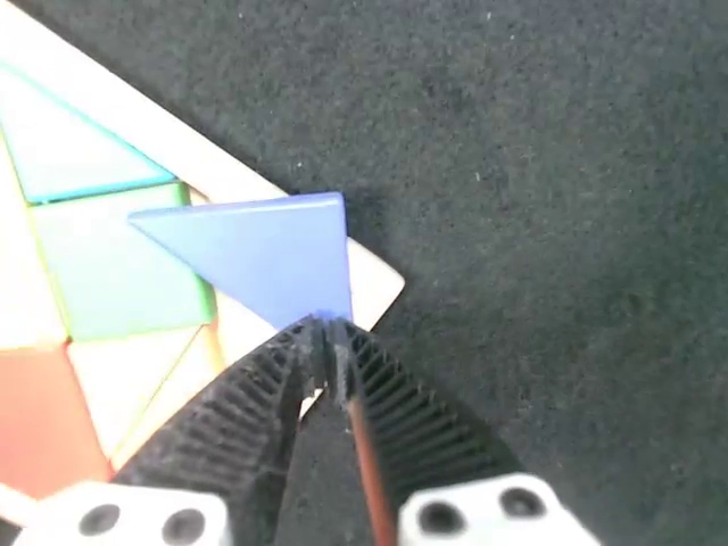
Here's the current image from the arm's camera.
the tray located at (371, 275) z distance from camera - 134 millimeters
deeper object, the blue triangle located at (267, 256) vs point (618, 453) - point (618, 453)
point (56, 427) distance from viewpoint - 145 millimeters
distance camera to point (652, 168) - 129 millimeters
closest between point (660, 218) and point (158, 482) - point (158, 482)
